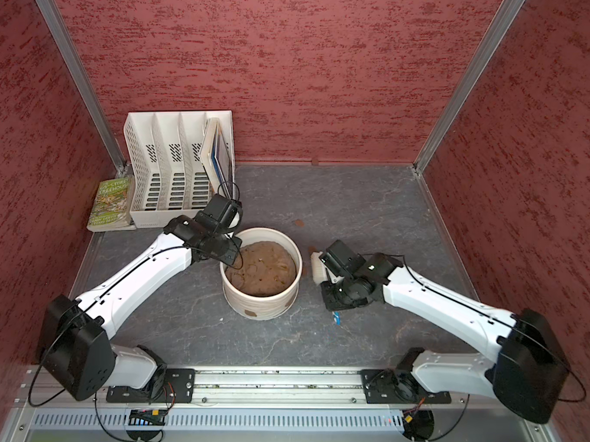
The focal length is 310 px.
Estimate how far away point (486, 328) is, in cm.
44.5
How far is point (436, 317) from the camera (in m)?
0.502
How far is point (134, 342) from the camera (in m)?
0.824
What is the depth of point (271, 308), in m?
0.772
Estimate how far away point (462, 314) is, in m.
0.472
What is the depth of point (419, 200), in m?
1.137
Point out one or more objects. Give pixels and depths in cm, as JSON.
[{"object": "white ceramic pot with mud", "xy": [261, 282], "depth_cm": 80.8}, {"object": "aluminium base rail", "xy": [319, 391], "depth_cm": 75.4}, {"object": "book in organizer", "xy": [216, 156], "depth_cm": 91.0}, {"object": "green paperback book", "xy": [111, 210], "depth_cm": 104.4}, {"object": "white plastic file organizer", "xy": [167, 179], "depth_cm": 117.6}]
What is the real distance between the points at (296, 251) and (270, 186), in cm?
41.0
